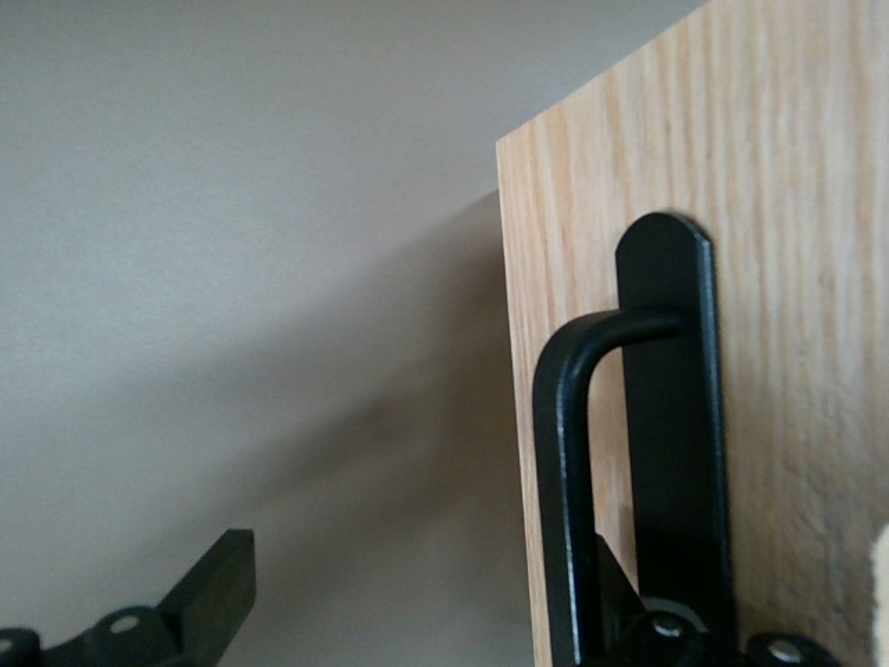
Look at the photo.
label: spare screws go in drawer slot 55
whats the distance to the black handle at (566, 473) from the gripper fingers
(Unit: mm) Roughly is fine.
Answer: 66 mm
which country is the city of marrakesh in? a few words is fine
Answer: it's in morocco
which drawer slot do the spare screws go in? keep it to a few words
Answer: drawer slot 55
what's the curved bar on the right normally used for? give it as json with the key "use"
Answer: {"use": "gripping to pull something open or closed"}
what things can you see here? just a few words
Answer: a handle, a wooden panel, gripper fingers, a plain wall
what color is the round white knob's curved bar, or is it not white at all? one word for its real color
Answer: black
